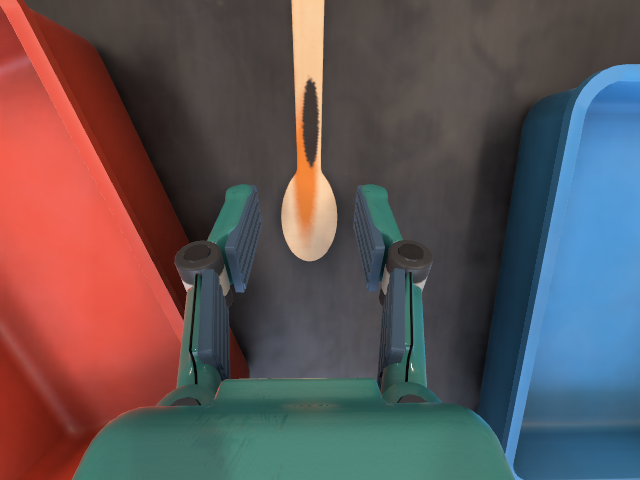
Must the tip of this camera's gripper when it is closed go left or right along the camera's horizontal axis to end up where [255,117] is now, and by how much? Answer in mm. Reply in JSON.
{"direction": "left", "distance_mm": 28}

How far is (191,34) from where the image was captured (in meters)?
0.148

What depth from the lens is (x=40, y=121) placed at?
0.499ft

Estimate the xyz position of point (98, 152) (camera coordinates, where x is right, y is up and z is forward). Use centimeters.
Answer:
(-8.3, 3.3, 11.4)

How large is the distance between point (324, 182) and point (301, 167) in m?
0.015

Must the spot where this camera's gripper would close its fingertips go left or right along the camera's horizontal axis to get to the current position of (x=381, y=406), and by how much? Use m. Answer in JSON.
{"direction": "right", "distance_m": 0.017}

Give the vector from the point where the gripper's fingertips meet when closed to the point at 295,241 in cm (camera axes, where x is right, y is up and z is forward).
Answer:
(-0.8, -0.8, 3.6)

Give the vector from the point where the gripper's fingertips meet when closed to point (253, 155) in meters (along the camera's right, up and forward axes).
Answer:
(-0.030, 0.038, 0.026)

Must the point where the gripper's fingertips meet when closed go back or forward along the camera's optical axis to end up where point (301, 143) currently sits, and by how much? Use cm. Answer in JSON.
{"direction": "forward", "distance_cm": 2.4}

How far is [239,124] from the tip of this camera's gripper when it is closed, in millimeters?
68

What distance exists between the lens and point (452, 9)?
147mm

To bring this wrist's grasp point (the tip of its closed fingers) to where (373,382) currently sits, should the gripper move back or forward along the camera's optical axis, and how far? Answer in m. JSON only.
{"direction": "back", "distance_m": 0.075}

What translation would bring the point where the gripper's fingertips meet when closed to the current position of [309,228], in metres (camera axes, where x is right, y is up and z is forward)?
(0.000, -0.001, 0.035)

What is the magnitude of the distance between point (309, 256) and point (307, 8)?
0.406ft

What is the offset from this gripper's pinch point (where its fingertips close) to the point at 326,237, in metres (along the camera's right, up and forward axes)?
(0.009, -0.006, 0.036)

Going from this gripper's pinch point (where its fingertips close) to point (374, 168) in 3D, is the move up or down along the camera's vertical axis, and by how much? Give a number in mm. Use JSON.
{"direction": "up", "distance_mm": 32}

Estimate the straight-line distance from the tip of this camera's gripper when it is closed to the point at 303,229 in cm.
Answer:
3.5

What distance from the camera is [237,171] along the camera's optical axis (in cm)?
16.4

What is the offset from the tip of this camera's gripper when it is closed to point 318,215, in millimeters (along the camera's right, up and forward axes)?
(5, 6, 33)
